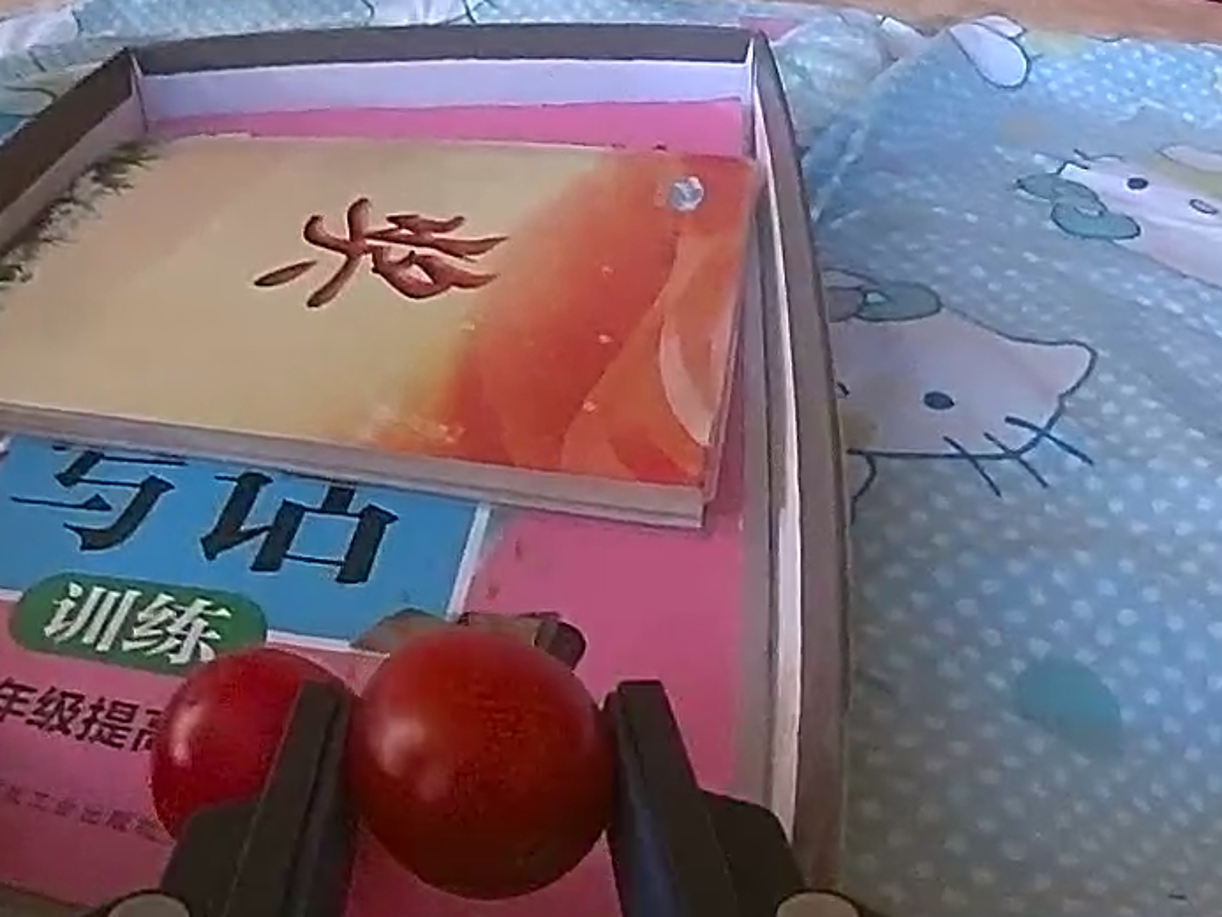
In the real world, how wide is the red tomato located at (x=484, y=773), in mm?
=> 27 mm
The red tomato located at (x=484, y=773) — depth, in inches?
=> 4.0 in
